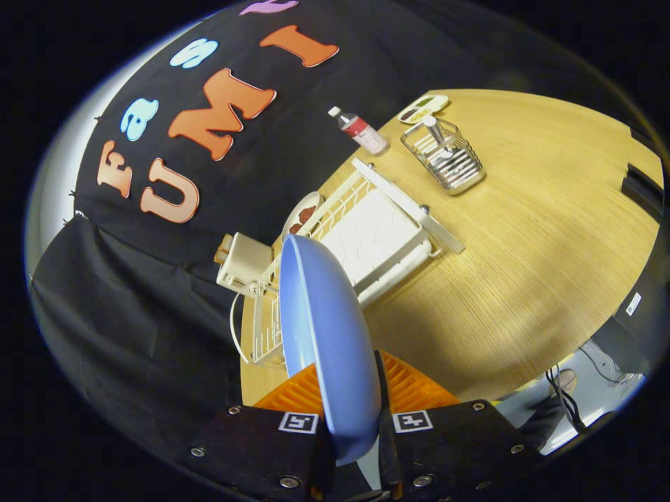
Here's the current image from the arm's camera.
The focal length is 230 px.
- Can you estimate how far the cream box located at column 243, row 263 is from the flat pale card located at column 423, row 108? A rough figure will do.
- 0.72 meters
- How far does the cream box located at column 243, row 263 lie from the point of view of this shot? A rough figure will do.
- 0.60 meters
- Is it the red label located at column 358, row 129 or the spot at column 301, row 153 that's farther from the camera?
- the spot at column 301, row 153
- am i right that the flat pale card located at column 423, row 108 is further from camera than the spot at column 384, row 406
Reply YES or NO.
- YES
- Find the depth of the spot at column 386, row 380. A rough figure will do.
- 0.09 meters
